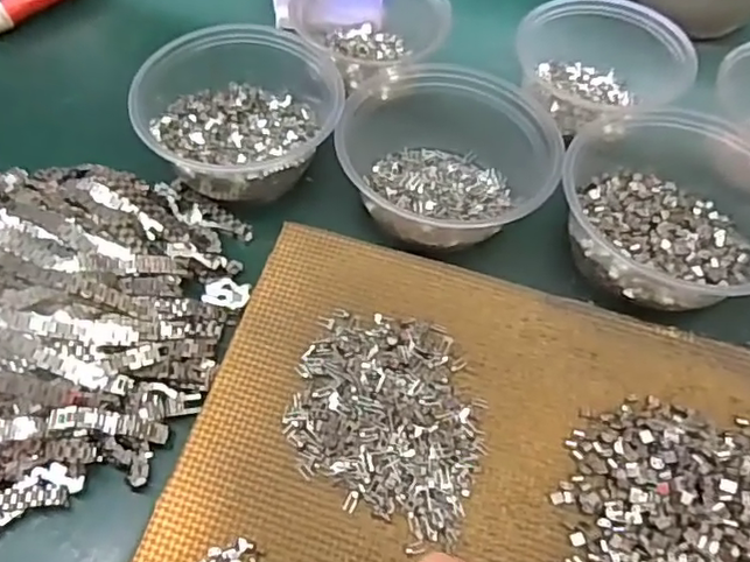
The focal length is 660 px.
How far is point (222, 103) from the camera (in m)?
0.42
